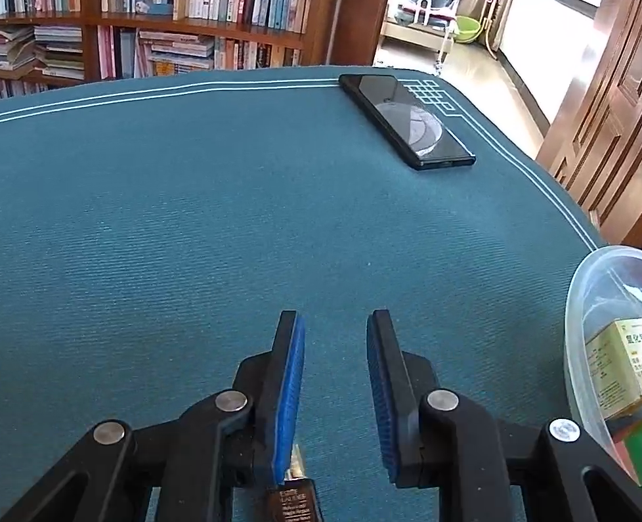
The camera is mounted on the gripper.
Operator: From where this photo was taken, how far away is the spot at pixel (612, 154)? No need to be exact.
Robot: It's 708 mm away.
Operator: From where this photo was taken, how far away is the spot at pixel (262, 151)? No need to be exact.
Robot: It's 310 mm away.
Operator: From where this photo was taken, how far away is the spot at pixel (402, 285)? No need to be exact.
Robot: It's 241 mm away.
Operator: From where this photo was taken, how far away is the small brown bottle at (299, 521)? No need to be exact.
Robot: It's 136 mm away.
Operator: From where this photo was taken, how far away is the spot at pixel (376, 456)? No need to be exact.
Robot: It's 174 mm away.
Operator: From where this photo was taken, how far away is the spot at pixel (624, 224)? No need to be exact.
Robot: It's 577 mm away.
